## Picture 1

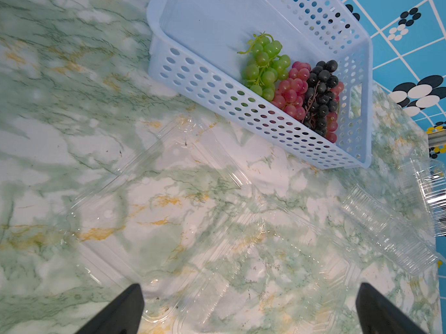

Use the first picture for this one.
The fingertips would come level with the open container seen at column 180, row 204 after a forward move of 149 mm.
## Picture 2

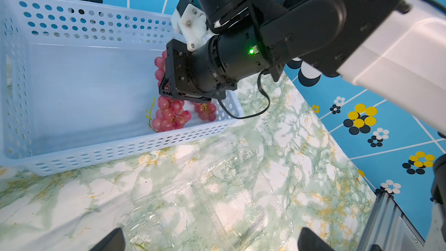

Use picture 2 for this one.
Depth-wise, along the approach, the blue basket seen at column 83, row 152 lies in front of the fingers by 128 mm.
